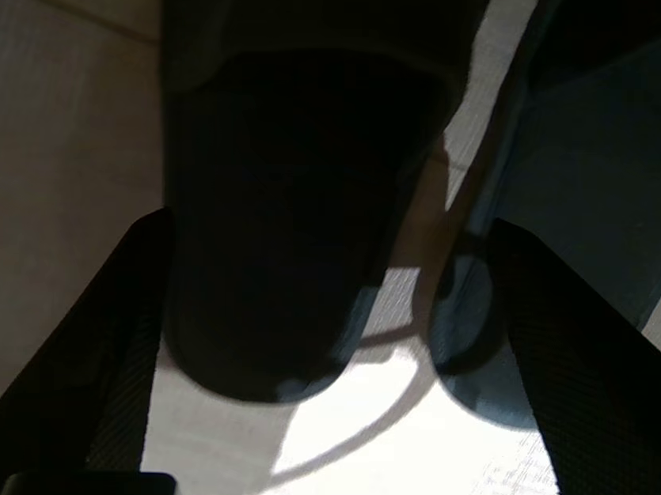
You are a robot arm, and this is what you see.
Input: What distance separates the spot at [172, 42] from the camera? Report lengths in meters.
Output: Roughly 0.16 m.
Input: I'd like the distance from the camera to the spot at [194, 125]. Report lengths in meters.
Output: Roughly 0.17 m.
Input: the spot at [404, 278] further than 0.4 m from cam
True or false?
Output: False.
Input: From where this photo was taken, how far away is the spot at [423, 22]? Report lengths in meters.
Output: Roughly 0.16 m.
